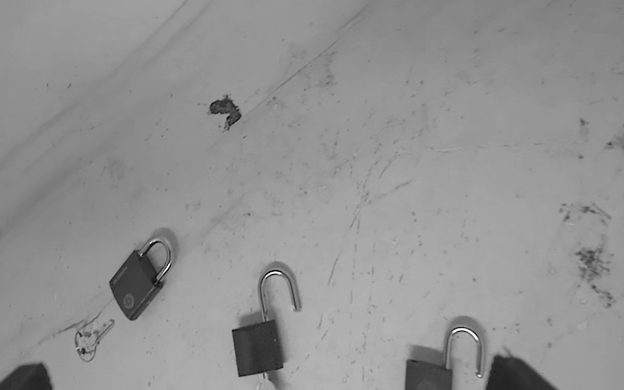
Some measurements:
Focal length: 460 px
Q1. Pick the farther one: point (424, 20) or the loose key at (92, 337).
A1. the loose key at (92, 337)

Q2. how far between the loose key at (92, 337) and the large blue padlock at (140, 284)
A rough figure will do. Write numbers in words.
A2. seventy-six millimetres

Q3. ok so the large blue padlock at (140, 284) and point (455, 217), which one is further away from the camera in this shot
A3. the large blue padlock at (140, 284)

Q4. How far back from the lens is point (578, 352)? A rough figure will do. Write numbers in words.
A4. two hundred sixty-four millimetres

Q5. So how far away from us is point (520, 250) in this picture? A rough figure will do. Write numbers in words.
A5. two hundred seventy-seven millimetres

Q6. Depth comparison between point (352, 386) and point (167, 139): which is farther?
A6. point (167, 139)

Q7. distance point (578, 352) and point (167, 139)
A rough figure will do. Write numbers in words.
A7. three hundred six millimetres

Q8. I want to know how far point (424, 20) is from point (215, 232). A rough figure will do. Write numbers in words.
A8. two hundred seven millimetres

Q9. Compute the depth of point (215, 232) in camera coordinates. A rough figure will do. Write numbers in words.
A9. three hundred fifty-four millimetres

